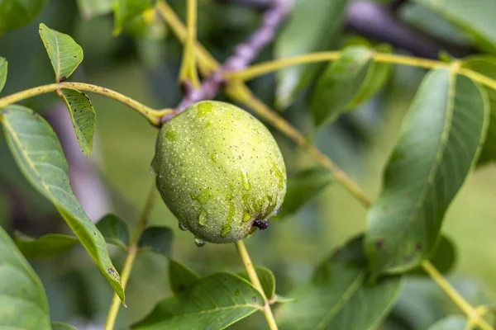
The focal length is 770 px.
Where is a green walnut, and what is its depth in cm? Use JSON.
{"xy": [218, 172], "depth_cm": 23.3}
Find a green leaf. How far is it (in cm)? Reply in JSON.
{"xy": [426, 171], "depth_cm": 28.3}
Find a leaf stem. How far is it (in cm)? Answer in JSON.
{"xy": [325, 58], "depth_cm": 31.0}
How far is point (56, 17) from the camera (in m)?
0.338
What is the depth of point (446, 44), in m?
0.385
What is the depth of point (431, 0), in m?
0.331
